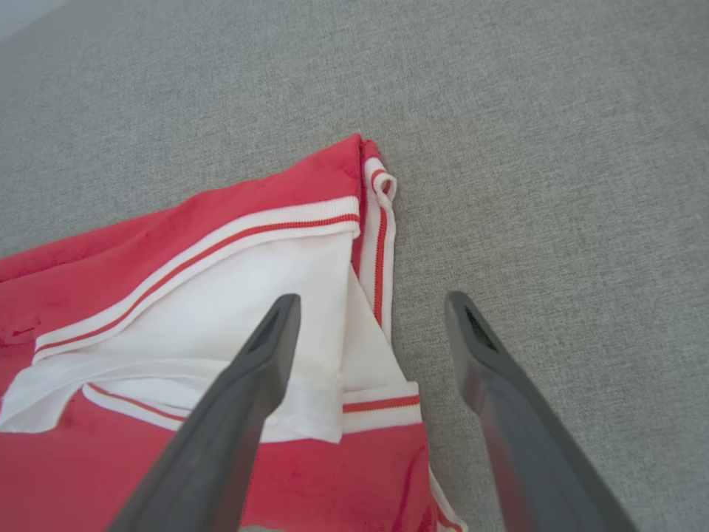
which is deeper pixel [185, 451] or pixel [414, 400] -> Pixel [414, 400].
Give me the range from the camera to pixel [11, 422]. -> 19.3 cm.
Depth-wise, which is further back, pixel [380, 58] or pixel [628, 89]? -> Pixel [380, 58].
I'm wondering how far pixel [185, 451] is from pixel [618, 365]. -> 14.9 cm.
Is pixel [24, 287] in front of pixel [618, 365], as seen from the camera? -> No.
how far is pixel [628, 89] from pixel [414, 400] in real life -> 16.1 cm.
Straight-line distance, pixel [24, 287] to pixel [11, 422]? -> 7.2 cm.
